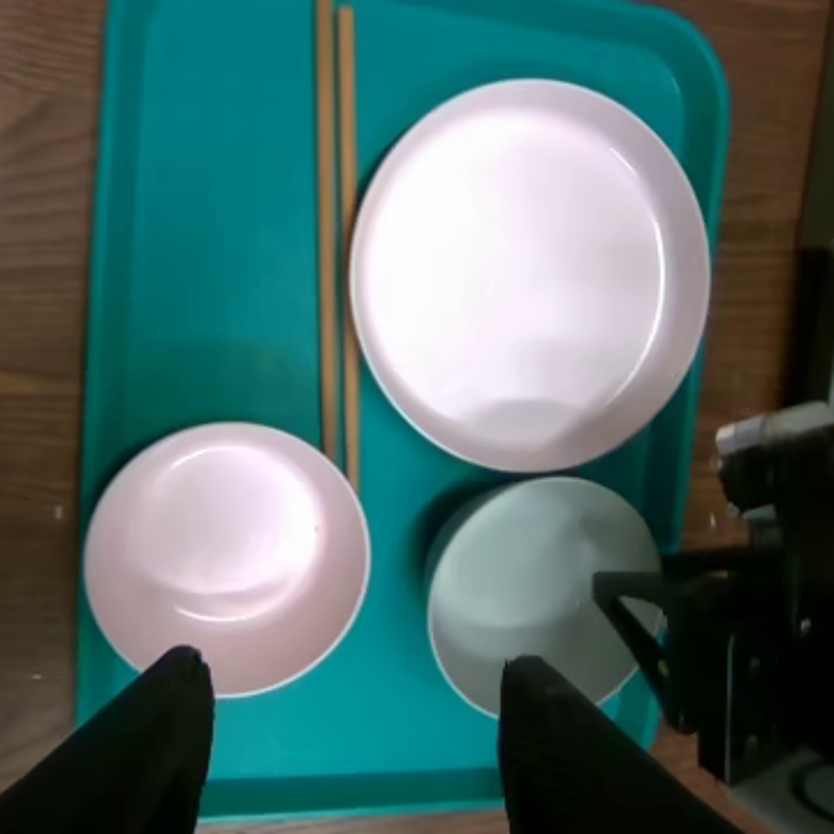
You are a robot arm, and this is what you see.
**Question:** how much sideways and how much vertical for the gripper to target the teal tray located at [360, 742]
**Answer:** 0.000 m to the right / 0.249 m down

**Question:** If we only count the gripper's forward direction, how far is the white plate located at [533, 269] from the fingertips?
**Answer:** 0.302 m

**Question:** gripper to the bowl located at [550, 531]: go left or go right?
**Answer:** Right

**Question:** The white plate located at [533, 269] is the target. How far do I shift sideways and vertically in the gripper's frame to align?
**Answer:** 0.087 m to the right / 0.027 m down

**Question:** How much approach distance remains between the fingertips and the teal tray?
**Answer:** 0.205 m

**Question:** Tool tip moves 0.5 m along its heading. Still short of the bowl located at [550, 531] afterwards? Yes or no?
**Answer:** No

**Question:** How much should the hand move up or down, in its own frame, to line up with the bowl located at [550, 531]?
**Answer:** 0.145 m down

